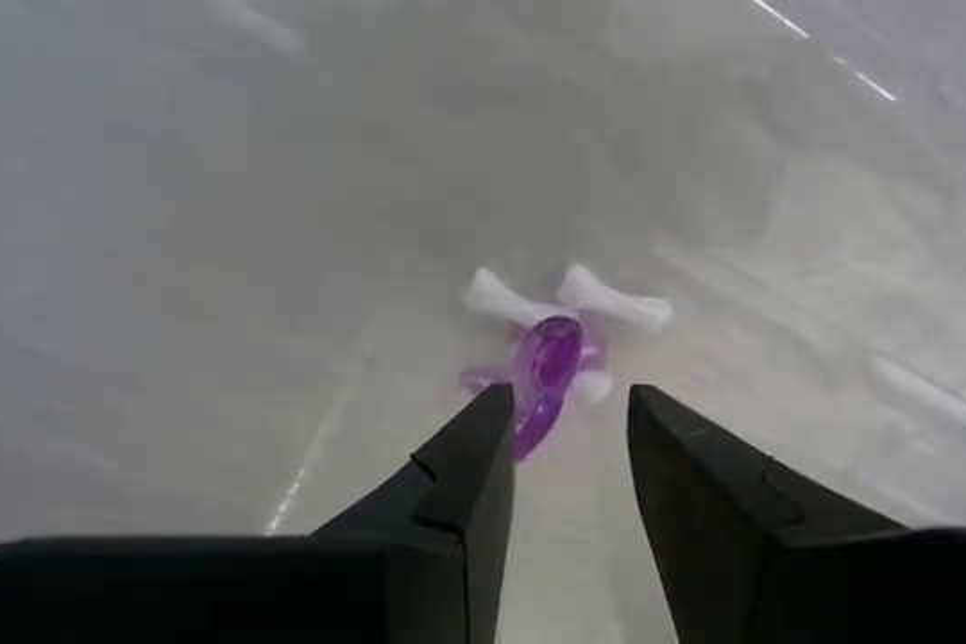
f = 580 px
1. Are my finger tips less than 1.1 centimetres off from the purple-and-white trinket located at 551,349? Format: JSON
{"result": false}
